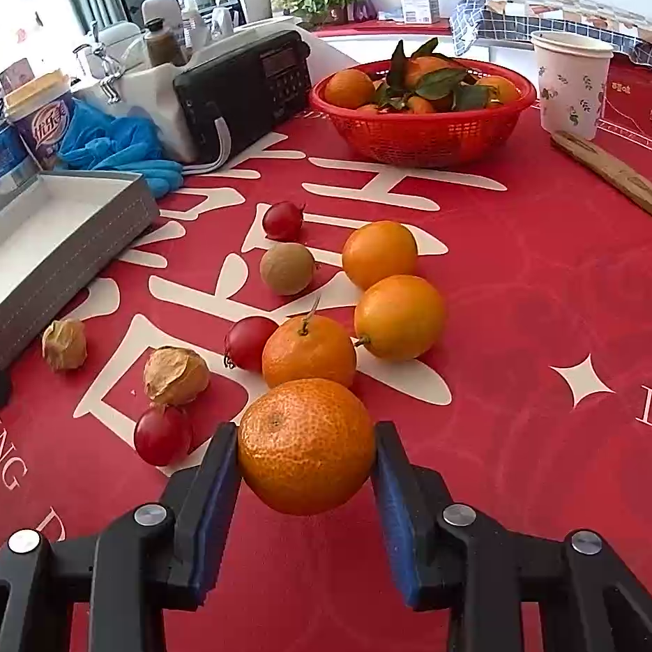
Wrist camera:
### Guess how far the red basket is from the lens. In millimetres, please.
246 mm

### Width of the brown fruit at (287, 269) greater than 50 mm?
no

